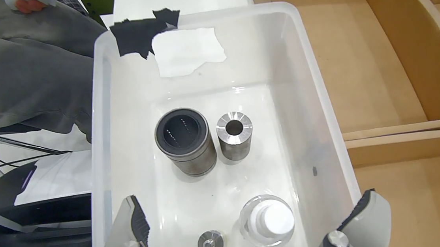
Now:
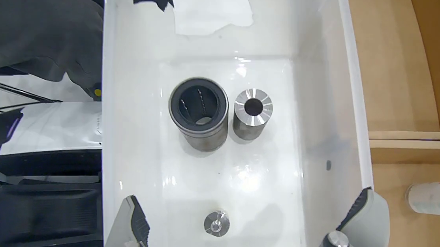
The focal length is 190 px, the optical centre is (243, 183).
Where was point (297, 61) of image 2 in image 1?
[274, 84]
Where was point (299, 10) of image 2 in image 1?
[264, 39]
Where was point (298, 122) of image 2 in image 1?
[283, 138]
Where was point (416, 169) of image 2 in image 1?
[413, 165]
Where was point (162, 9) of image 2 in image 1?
[145, 57]
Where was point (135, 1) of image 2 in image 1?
[121, 54]
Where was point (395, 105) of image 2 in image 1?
[377, 108]
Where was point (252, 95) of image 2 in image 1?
[233, 117]
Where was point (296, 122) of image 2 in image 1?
[281, 138]
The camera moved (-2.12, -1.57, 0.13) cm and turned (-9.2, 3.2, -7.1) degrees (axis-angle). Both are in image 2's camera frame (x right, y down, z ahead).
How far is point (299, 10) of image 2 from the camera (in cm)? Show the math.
Same point in image 1: (264, 39)
Lens distortion: too large to triangulate
Depth by eye: about 17.6 cm
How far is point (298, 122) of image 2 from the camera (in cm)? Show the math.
Same point in image 1: (283, 138)
Lens distortion: small
Without the rotation = (283, 138) rotated by (9.2, -3.2, 7.1) degrees = (281, 110)
Disparity in x = 281 - 298 = -17 px
Pixels from centre = 281 - 243 = 38 px
Depth = (focal length * move right - pixels from centre * move ahead) / disparity = (190 * (-2.12) - 38 * 0.13) / (-17) = (-402.8 - 4.94) / (-17) = -407.74 / (-17) = 24.0 cm
